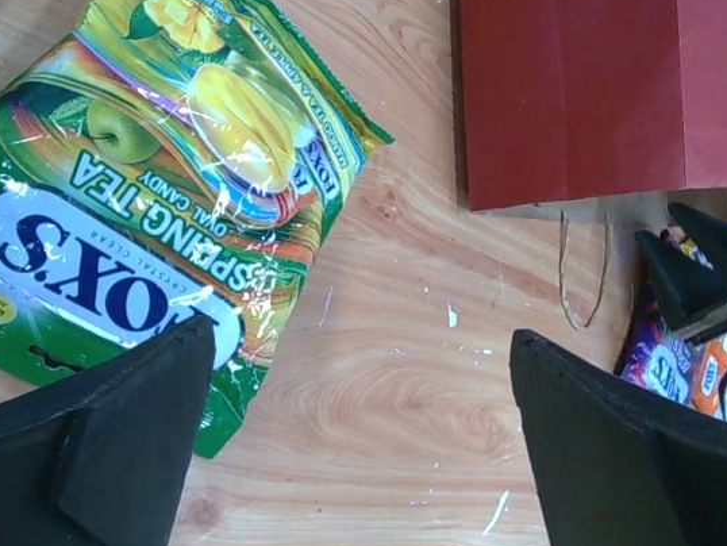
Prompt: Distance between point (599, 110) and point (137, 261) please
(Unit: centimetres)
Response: 22.2

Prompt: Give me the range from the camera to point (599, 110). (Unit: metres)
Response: 0.257

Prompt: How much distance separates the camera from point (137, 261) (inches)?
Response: 7.2

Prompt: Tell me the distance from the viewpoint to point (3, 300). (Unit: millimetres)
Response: 159

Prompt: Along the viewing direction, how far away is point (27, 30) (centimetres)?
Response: 17.8

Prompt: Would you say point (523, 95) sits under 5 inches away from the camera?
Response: No.

